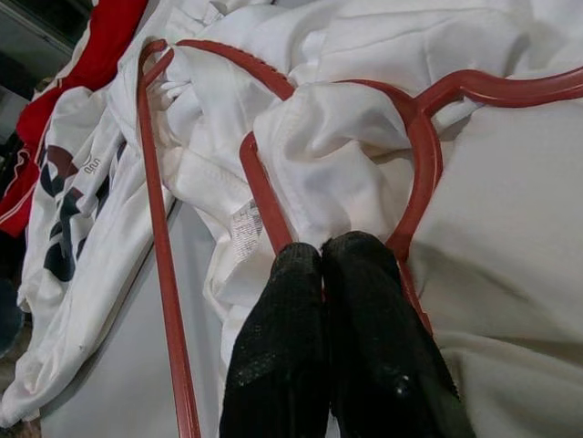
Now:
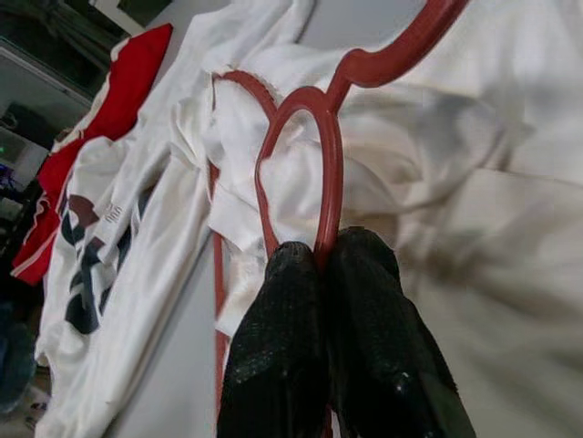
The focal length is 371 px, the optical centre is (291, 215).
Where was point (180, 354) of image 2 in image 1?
[151, 303]
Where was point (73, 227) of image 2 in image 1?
[52, 178]
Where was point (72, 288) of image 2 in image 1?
[51, 238]
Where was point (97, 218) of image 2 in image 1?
[76, 170]
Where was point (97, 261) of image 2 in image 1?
[76, 212]
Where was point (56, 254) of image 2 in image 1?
[36, 204]
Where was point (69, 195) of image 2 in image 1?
[48, 146]
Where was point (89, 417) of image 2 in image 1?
[64, 359]
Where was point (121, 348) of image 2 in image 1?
[94, 295]
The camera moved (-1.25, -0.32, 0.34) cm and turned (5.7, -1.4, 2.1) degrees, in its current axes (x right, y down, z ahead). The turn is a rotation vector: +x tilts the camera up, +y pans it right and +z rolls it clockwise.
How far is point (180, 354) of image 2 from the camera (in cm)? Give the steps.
Match in image 1: (151, 303)
Lens distortion: small
Corrected for the turn = (151, 303) rotated by (-5.7, 1.4, -2.1) degrees = (161, 347)
Shift in x = 161 - 180 = -19 px
Pixels from centre = 161 - 291 = -130 px
Depth = (focal length * move right - pixels from centre * move ahead) / shift = (371 * (-1.25) - (-130) * 0.34) / (-19) = (-463.75 - (-44.2)) / (-19) = -419.55 / (-19) = 22.1 cm
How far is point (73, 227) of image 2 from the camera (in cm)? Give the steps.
Match in image 1: (52, 178)
Lens distortion: small
Corrected for the turn = (52, 178) rotated by (-5.7, 1.4, -2.1) degrees = (65, 224)
Shift in x = 65 - 73 = -8 px, too small to triangulate
Estimated depth: about 47.0 cm
